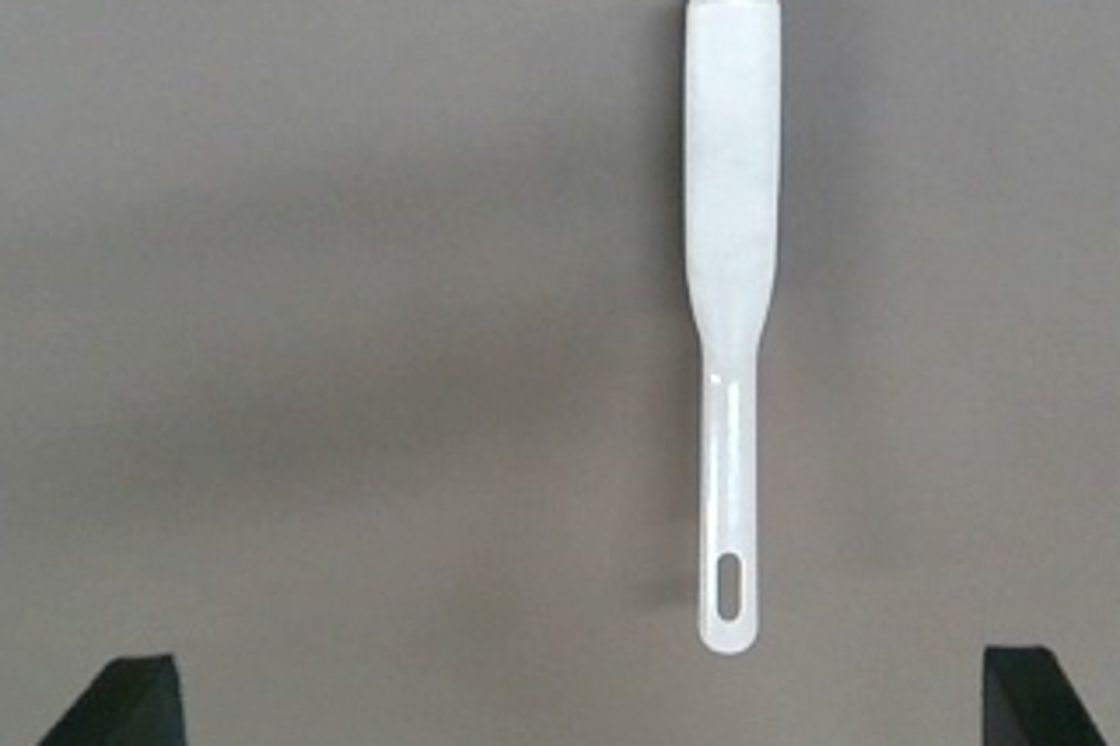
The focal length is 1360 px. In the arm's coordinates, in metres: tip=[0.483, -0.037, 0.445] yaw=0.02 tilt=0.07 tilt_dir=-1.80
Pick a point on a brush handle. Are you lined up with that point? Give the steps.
Brush handle: at (729, 383)
Spot straight below the gripper: (657, 127)
Gap right in the image ≈ 0.030 m
Gap up in the image ≈ -0.106 m
Image right, in the arm's axes = (cos(yaw), sin(yaw)) = (cos(0.02), sin(0.02)) = (1.000, 0.020)
Image up, in the arm's axes = (-sin(yaw), cos(yaw)) = (-0.020, 1.000)
Move = gap right × image right + gap up × image up = 0.030 × (1.000, 0.020) + (-0.106) × (-0.020, 1.000) = (0.032, -0.105) m
New position = tip + move = (0.483, -0.037) + (0.032, -0.105) = (0.515, -0.142) m
Length of the move = √(0.032² + (-0.105)²) = 0.110 m
Lined up (within 0.02 m)? 0.110 ≥ 0.02, so no
